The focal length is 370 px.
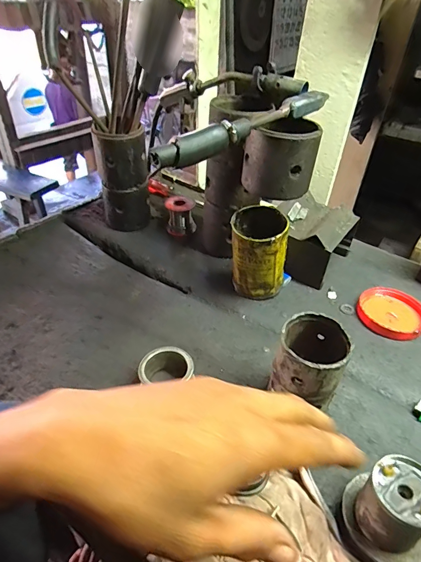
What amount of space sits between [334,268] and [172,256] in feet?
0.892

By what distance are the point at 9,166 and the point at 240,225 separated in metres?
2.542

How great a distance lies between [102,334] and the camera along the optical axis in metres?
0.505

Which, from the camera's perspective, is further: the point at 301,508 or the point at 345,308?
the point at 345,308

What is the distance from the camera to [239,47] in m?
1.963

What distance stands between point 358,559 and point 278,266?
0.320 m

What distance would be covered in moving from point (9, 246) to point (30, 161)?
88.81 inches

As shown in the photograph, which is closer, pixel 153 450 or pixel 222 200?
pixel 153 450

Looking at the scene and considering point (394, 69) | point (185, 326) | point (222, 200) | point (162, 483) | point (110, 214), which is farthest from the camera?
point (394, 69)

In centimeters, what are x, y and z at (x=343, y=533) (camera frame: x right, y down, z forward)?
(11.5, 21.9, 32.2)

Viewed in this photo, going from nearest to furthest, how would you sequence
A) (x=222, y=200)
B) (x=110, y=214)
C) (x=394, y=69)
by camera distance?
1. (x=222, y=200)
2. (x=110, y=214)
3. (x=394, y=69)

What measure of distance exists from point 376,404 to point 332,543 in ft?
0.527

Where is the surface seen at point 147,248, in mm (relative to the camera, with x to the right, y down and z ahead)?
(-109, -57, 641)

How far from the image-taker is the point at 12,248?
0.621 meters

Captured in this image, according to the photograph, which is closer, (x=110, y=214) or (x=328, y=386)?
(x=328, y=386)

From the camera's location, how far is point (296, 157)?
1.418 feet

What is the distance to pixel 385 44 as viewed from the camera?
0.854 metres

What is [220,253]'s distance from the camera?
62.1 centimetres

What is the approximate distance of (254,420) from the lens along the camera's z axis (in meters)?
0.182

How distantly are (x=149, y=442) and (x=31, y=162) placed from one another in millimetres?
2836

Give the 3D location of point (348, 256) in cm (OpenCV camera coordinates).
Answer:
(23.7, -4.3, 63.5)

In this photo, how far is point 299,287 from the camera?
570 mm

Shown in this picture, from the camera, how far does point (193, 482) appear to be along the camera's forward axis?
163mm
